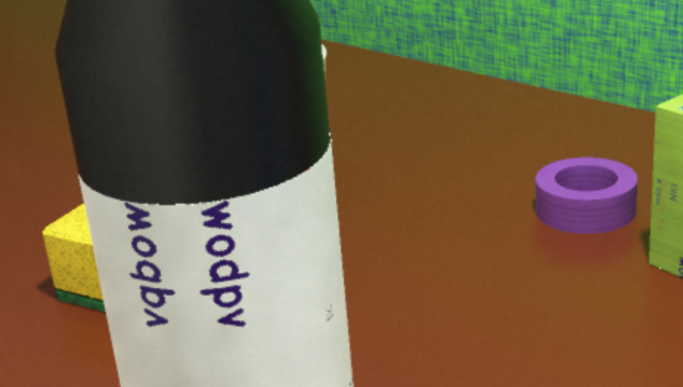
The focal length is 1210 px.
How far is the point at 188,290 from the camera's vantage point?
34.1 centimetres

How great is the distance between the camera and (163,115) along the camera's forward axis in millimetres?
318

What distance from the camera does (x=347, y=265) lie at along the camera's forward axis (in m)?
0.602

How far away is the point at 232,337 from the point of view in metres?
0.348

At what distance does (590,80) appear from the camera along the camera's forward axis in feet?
3.541

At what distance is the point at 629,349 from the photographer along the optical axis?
20.28 inches

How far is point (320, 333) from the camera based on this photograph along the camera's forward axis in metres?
0.365

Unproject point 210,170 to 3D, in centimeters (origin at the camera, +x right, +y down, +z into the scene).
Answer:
(-3.5, -0.6, 32.5)

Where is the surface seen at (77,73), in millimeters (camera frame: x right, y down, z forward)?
(-71, -32, 325)

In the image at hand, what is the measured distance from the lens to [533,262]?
590 millimetres

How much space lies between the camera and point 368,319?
1.816ft
